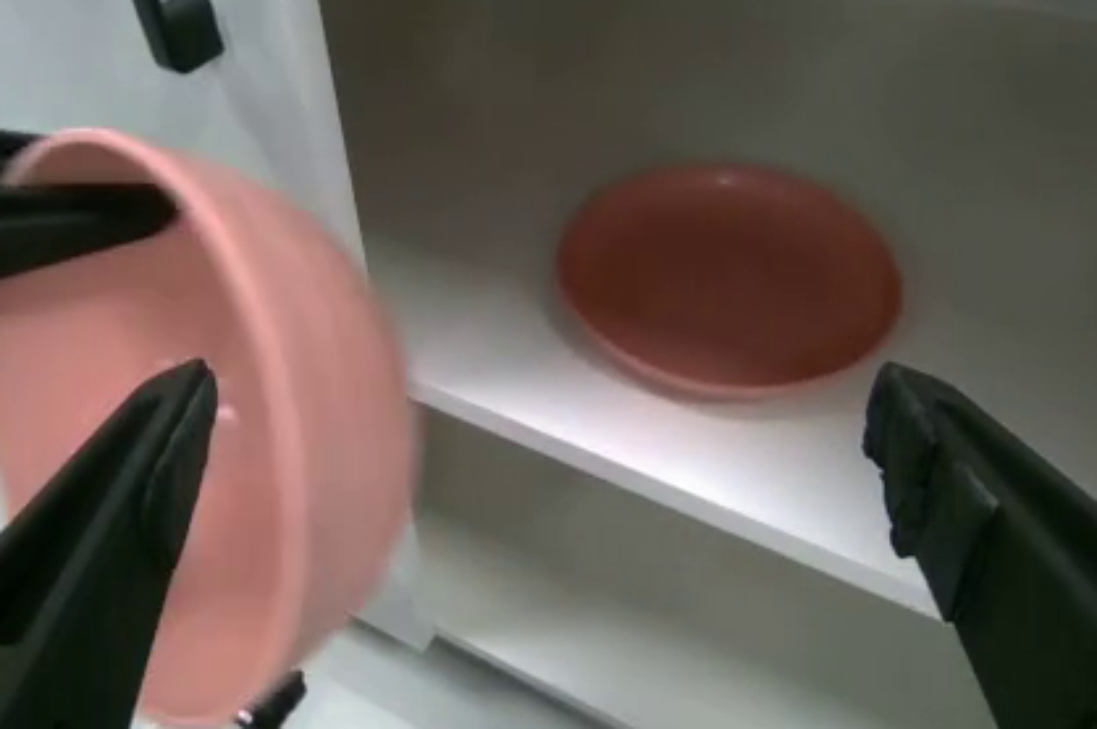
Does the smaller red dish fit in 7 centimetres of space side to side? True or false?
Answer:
False.
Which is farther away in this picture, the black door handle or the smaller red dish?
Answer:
The smaller red dish.
